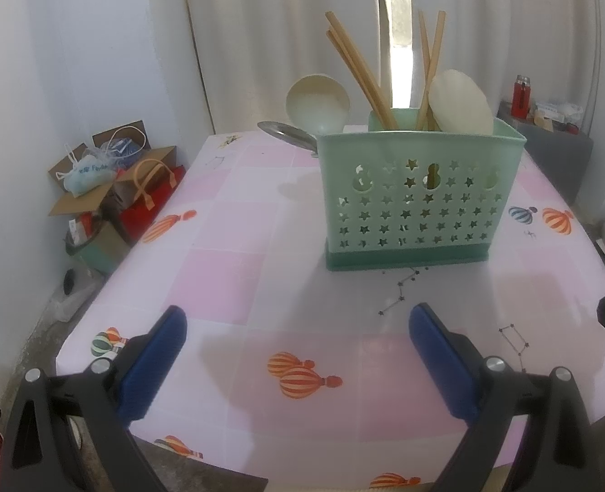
What depth does the camera see the metal spoon at x=286, y=132 at?
Answer:
237 mm.
Depth-wise, which is further back, pixel x=176, y=374 or the cream spoon at x=461, y=103?
Answer:
Pixel x=176, y=374.
What is the range offset of the pink table at x=225, y=269 behind pixel x=349, y=209?
Answer:
64 mm.
How far does pixel x=368, y=279 lie from the point of view of this shot?
Answer:
268 mm.
Please identify which of the mint green utensil holder at x=415, y=200 and pixel x=194, y=259 is nearest the camera.
Answer:
The mint green utensil holder at x=415, y=200.
Depth of pixel x=360, y=190 from the viewer?
Answer:
218 mm.
How far into the scene is the cream ladle at x=318, y=103, counting from the camera?
Answer:
220 mm.
Which has more distance from the camera: pixel x=189, y=388 or pixel x=400, y=9?
Answer:
Pixel x=400, y=9.
